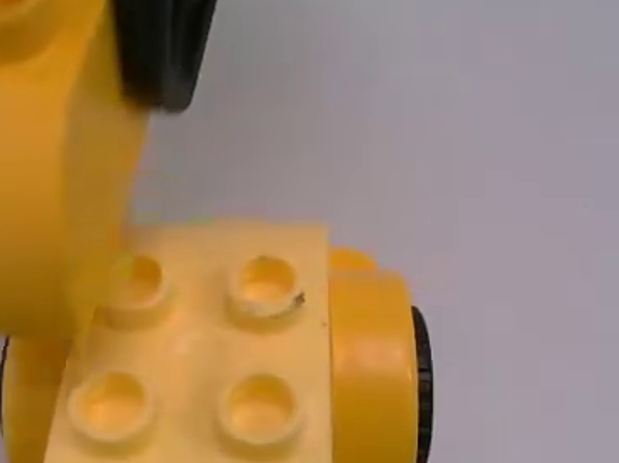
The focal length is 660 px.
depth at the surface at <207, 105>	16.3 centimeters.
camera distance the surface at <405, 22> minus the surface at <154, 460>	11.8 centimeters.
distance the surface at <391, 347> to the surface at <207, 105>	9.8 centimeters.
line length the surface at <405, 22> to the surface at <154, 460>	14.9 centimeters.
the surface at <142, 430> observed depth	6.8 centimeters.
